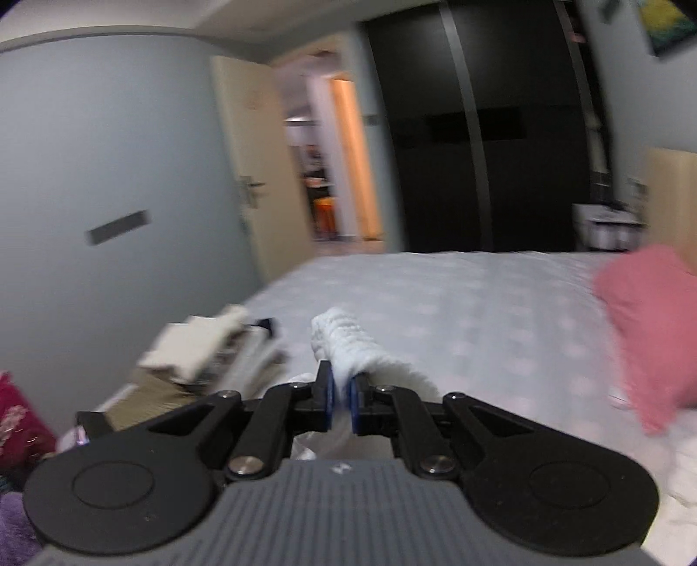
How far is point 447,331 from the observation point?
3.209ft

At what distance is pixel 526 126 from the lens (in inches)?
76.20

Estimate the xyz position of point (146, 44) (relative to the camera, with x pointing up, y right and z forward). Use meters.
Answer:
(1.771, -1.432, 1.490)

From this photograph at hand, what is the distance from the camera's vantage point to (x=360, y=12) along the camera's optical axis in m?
2.062

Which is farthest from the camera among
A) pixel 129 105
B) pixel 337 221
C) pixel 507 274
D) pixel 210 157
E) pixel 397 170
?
pixel 337 221

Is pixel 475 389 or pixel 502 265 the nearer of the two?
pixel 475 389

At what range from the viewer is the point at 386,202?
8.935ft

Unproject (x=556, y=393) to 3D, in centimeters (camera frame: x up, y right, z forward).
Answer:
(-24.3, 49.3, 61.2)

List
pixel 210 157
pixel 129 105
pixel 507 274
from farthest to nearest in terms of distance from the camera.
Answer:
pixel 210 157, pixel 129 105, pixel 507 274

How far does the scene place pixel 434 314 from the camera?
1.093m

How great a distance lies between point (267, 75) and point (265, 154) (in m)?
0.901

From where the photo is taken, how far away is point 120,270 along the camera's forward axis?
5.226 ft

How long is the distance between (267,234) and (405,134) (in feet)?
4.683

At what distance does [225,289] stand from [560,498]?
2.502 m

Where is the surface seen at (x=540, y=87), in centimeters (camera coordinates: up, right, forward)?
(151.7, 147.1, 174.7)

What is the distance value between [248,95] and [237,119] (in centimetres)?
34.7

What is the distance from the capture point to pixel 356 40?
7.221ft

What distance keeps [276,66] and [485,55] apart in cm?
199.7

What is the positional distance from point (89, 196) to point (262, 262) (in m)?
1.503

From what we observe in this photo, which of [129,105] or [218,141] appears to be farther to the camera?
[218,141]

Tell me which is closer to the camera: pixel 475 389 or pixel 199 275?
pixel 475 389

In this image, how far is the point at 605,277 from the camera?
0.846 metres

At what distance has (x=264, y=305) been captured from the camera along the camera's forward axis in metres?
1.496
